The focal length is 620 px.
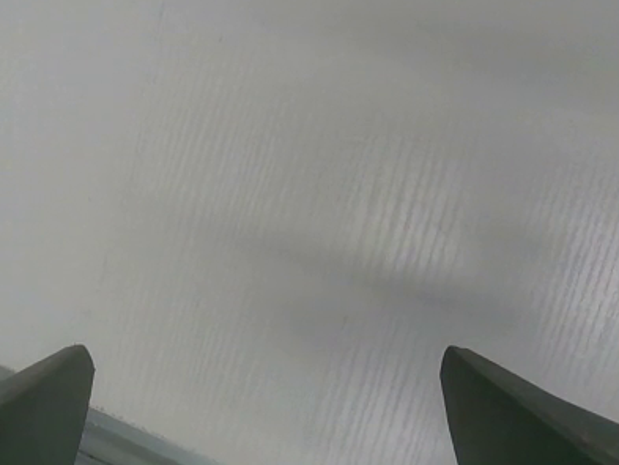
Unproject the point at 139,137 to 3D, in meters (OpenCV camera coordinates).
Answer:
(-0.083, -0.046, 0.299)

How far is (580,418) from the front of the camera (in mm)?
98

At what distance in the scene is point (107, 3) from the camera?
0.30 meters

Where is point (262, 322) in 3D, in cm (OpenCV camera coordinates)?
(-2.2, 4.2, 28.3)

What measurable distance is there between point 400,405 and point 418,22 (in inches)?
6.36

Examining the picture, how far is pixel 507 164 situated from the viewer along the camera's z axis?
0.839ft

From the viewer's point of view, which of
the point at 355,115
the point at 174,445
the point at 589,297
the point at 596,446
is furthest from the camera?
the point at 174,445

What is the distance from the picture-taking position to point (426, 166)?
264 millimetres

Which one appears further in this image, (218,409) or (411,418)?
(218,409)

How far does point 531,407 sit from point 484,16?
19.7 centimetres

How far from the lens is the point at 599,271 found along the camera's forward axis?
247mm

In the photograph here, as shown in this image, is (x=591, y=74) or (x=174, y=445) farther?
(x=174, y=445)

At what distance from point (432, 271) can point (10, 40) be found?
245 millimetres

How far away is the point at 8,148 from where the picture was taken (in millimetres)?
320

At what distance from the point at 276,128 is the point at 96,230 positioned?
10.6 cm

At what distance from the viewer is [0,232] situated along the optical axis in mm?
321

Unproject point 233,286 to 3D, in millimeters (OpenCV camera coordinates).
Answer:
(-36, 25, 286)

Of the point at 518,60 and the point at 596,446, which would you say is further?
the point at 518,60

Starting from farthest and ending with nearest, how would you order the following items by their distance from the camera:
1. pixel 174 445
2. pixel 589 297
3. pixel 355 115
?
pixel 174 445
pixel 355 115
pixel 589 297

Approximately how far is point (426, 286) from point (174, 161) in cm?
13.1

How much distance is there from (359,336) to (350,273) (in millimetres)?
28

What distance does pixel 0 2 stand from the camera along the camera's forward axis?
0.32 metres

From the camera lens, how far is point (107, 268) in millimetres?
304
